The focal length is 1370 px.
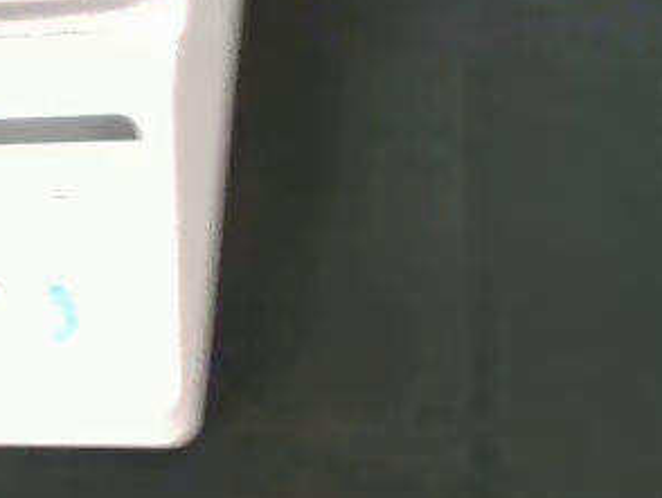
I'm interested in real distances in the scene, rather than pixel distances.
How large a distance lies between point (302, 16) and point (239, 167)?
51 millimetres

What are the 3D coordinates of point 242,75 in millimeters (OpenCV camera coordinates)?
(-24, -47, 372)

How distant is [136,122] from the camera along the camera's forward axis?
30.8cm

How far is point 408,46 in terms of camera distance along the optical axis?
1.210 feet

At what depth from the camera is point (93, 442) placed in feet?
1.00

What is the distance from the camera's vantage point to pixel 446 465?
1.006ft

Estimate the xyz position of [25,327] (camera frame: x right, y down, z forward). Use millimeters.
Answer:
(-69, 18, 306)

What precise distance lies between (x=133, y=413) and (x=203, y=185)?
58 mm

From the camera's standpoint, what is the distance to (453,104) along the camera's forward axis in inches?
14.03

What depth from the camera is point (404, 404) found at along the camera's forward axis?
1.035ft

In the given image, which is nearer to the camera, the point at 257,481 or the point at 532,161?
the point at 257,481

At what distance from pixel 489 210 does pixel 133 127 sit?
0.09 m

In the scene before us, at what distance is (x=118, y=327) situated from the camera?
0.30 meters

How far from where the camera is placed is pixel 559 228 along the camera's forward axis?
333mm

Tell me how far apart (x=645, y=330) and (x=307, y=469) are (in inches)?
3.24

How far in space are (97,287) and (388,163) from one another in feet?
0.28

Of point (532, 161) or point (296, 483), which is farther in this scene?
point (532, 161)

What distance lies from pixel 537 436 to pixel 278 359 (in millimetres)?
63

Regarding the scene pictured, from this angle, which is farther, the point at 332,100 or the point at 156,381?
the point at 332,100

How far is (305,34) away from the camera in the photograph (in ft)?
1.24

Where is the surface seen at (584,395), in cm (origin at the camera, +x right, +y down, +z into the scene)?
(5.6, 3.3, 31.1)
